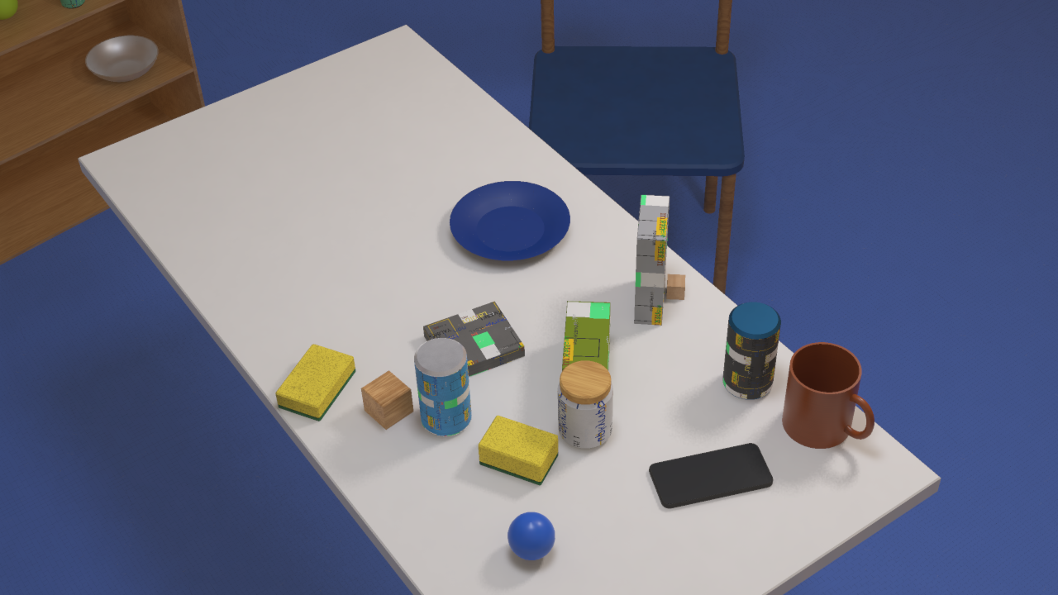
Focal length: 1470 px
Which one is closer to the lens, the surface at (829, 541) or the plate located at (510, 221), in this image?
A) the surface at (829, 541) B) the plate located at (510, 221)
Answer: A
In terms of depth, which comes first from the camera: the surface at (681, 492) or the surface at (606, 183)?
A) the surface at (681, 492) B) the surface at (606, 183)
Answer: A
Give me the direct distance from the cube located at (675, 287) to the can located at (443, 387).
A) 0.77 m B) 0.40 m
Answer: B
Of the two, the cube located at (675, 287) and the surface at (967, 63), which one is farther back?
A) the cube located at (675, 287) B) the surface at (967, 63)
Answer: B
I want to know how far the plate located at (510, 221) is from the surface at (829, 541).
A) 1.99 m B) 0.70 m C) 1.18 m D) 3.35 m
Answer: B
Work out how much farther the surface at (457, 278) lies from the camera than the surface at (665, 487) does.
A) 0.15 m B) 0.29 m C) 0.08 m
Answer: B
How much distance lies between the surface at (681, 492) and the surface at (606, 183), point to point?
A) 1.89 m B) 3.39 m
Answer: A
